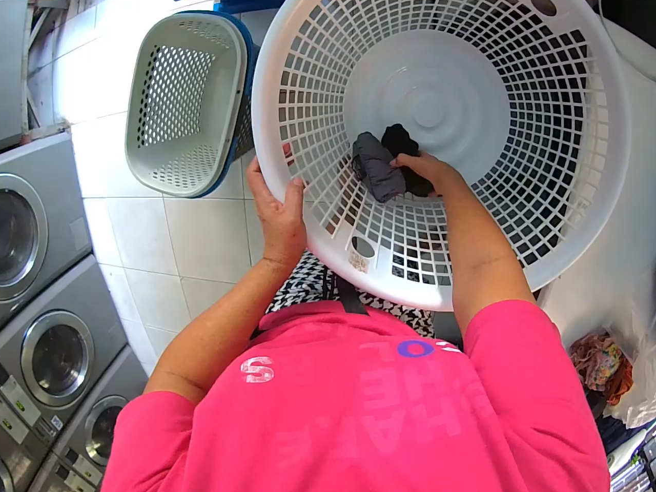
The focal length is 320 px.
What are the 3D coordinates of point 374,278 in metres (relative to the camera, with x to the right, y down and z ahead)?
(0.057, 0.039, 0.379)

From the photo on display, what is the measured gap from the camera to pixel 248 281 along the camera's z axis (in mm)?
340

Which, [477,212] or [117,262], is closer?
[477,212]

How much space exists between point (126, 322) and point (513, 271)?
2284mm

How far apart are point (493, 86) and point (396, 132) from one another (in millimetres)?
233

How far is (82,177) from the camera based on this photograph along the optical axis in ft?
4.586

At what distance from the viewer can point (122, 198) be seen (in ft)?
4.498

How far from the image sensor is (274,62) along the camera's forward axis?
0.288 metres

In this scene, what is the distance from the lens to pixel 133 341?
1.955 meters

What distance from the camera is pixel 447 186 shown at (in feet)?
1.387

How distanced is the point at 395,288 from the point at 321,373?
6.89 inches

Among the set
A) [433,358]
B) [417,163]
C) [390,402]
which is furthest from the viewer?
[417,163]

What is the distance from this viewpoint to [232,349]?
0.331 m

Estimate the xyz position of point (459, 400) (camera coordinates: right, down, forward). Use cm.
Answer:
(9.5, 11.3, 19.5)

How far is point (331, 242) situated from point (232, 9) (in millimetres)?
1073

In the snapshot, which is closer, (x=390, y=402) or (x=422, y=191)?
(x=390, y=402)

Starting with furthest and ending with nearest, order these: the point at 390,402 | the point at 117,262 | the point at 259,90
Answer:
the point at 117,262
the point at 259,90
the point at 390,402

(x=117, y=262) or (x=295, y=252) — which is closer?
(x=295, y=252)

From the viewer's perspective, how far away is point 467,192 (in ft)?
1.277

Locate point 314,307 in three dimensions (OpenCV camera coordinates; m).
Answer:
(-0.018, 0.084, 0.421)

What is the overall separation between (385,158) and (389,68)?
0.597 ft

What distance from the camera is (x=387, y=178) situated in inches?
20.50

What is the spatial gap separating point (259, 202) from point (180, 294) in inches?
58.08
